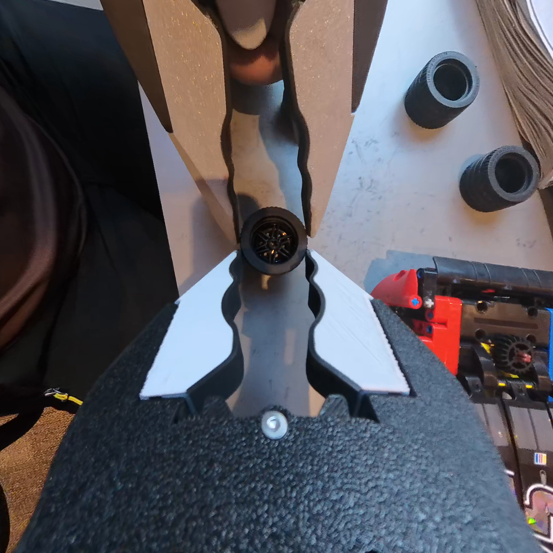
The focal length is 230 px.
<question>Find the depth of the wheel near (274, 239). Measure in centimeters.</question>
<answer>about 14.7cm</answer>
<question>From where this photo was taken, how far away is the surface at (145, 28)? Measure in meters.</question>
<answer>about 0.082m</answer>
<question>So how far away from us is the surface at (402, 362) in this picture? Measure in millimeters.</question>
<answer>about 71mm</answer>
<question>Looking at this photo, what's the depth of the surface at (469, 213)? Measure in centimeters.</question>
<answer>about 18.6cm</answer>
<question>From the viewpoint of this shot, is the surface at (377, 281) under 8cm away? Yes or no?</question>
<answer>no</answer>
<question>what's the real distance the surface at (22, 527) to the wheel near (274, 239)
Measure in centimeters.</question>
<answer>about 129.1cm</answer>
